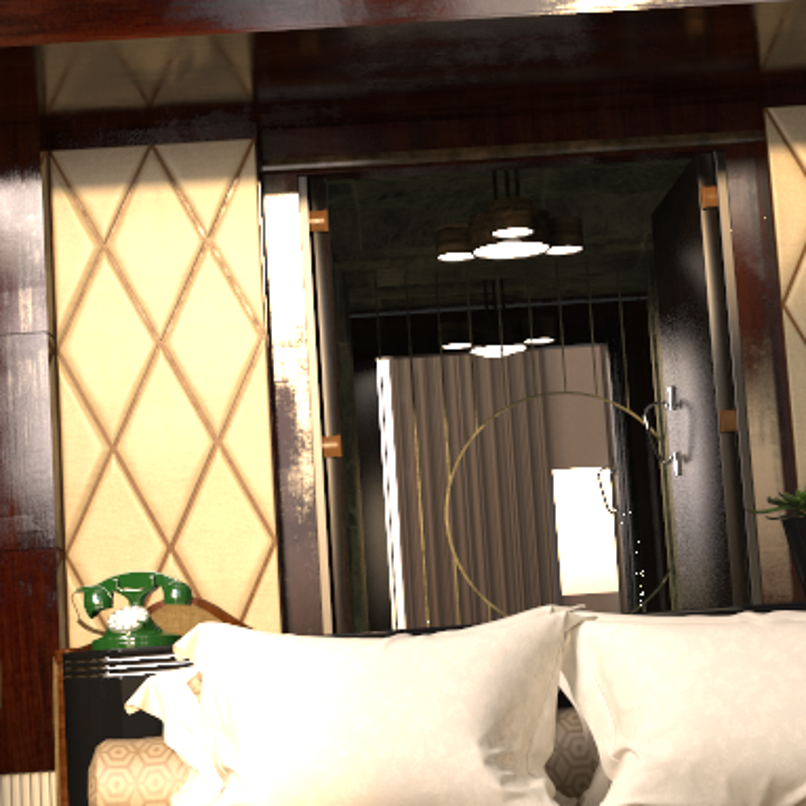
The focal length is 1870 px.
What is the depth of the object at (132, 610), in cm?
318.2
